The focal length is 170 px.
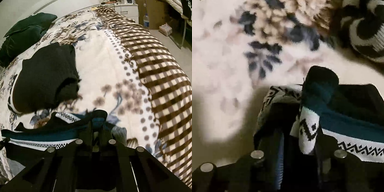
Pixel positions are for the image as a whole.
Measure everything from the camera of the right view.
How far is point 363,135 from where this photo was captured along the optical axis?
13.0 cm

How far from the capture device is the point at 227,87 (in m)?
0.144

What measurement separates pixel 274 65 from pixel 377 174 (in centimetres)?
12.9

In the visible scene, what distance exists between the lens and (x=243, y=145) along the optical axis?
0.138 m

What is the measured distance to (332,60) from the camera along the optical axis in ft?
0.595

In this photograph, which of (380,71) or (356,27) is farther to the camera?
(380,71)

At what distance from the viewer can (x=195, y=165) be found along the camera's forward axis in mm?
122

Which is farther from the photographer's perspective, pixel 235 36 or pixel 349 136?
pixel 235 36

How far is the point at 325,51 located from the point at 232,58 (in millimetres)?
103

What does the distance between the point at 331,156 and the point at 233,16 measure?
0.161 metres

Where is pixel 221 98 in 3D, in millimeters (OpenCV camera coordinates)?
(-60, 4, 140)

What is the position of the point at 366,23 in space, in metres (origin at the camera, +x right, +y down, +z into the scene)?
(0.083, -0.076, 0.149)

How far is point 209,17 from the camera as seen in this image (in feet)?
0.488

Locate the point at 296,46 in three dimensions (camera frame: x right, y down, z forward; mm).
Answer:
(9, -52, 171)

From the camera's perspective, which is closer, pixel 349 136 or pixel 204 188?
pixel 204 188

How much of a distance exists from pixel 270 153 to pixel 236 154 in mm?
64

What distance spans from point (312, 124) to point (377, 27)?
0.121 meters

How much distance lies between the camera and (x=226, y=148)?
0.134 meters

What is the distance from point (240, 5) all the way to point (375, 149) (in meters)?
0.204

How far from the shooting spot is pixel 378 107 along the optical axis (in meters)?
0.165

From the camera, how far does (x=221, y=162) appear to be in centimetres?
13.0

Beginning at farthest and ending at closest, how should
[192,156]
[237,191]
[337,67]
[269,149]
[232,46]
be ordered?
[337,67], [232,46], [192,156], [269,149], [237,191]

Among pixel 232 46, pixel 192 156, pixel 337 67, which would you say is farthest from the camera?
pixel 337 67
